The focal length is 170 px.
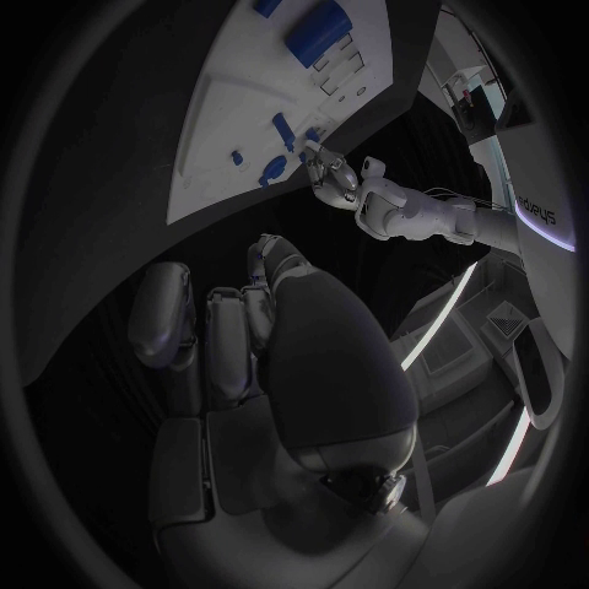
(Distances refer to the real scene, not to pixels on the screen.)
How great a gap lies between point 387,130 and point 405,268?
80.8cm

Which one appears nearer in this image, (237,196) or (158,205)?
(158,205)

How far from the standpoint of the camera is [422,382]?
5.274ft

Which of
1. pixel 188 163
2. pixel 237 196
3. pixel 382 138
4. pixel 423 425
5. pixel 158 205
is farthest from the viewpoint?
pixel 423 425

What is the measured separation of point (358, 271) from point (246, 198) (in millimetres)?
849

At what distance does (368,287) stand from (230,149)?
42.15 inches

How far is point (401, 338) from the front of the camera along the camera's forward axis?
2093 millimetres

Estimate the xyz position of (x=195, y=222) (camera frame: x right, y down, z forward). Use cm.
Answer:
(-21.0, -12.8, 31.7)

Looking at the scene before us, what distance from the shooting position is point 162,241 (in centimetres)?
26.2

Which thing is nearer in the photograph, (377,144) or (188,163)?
(188,163)

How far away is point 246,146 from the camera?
0.633ft

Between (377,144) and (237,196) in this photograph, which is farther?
(377,144)

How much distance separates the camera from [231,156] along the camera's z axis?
0.627ft

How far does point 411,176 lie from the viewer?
0.90 m

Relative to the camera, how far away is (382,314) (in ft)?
3.62

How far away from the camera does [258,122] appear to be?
0.16 metres

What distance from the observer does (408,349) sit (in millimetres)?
1939

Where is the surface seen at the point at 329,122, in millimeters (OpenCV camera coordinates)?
(83, -294, 271)

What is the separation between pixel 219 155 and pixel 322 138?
0.960 feet

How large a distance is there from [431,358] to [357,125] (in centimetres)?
232.2

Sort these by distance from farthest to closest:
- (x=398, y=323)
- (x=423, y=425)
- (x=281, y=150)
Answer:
(x=423, y=425), (x=398, y=323), (x=281, y=150)

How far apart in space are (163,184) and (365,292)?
113.2 cm

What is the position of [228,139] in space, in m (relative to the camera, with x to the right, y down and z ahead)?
(-0.074, -0.151, 0.157)
